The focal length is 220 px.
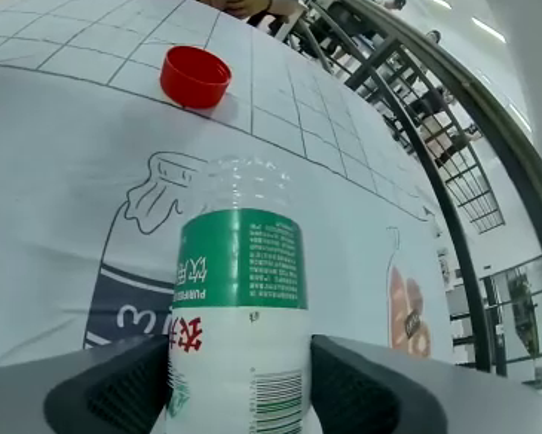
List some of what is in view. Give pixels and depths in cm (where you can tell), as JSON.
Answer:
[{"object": "bottle", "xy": [241, 295], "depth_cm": 7.3}, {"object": "small red round lid", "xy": [198, 76]}]

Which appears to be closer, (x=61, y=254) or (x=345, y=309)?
(x=61, y=254)

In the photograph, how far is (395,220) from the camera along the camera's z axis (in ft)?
1.043

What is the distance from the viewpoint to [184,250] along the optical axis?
0.086 metres

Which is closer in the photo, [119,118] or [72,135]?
[72,135]

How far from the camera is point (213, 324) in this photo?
0.224ft

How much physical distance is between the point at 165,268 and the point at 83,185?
0.238 feet

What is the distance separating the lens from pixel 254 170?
98 millimetres

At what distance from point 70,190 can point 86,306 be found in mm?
69

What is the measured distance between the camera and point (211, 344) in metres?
0.066

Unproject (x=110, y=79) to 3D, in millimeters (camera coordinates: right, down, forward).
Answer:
(-135, -123, 148)

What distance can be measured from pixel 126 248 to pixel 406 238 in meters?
0.350

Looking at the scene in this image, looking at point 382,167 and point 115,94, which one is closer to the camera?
point 115,94

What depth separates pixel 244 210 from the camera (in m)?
0.086

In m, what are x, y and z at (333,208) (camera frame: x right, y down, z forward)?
(0.066, -0.009, 0.236)

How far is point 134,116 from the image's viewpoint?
5.80 inches

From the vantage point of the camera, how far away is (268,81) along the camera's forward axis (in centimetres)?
28.7
